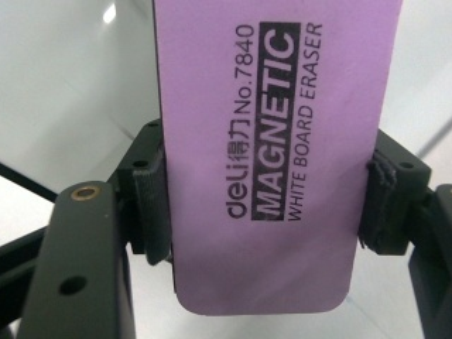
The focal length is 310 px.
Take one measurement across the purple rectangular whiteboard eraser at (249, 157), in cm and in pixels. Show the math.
True size: about 5.8 cm
Edge pixels: (167, 157), (369, 157)
Apparent size = 369 - 167 = 202 px
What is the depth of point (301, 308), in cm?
10.5
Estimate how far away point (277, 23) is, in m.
0.07
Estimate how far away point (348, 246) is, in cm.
9.7
